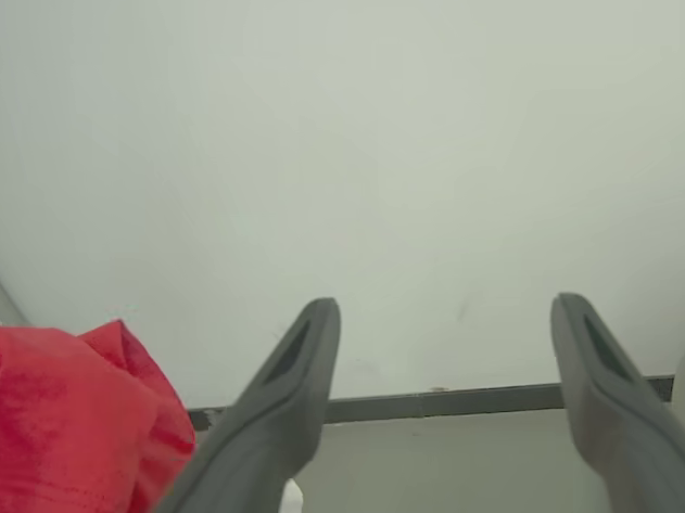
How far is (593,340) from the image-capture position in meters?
0.091

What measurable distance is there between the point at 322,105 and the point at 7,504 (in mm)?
496

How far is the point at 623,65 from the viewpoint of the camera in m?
0.495

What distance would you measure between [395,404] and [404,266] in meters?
0.242

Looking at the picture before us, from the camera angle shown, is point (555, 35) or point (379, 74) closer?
point (555, 35)

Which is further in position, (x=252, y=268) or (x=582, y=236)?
(x=252, y=268)

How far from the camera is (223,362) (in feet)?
2.810

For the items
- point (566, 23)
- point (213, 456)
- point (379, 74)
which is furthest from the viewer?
point (379, 74)

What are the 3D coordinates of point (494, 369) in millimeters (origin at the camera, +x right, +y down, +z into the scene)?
(212, 156, 720)

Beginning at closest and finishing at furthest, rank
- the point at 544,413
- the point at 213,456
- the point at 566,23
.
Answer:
1. the point at 213,456
2. the point at 566,23
3. the point at 544,413

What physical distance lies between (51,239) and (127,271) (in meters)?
0.116

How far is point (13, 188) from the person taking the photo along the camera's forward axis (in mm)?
795

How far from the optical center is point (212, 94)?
2.111ft

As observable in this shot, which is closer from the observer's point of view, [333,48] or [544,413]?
[333,48]

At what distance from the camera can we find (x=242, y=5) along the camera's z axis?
0.583 m

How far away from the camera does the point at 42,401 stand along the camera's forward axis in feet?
0.691

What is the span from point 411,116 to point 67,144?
444 mm

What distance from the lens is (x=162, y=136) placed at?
690 millimetres

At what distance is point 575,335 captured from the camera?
3.60 inches

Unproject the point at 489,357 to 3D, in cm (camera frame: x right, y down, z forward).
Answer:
(20.2, 13.7, 71.3)

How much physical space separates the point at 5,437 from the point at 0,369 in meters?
0.025

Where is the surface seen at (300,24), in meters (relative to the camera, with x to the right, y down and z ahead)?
(-0.040, -0.237, 0.574)

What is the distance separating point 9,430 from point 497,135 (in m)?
0.499
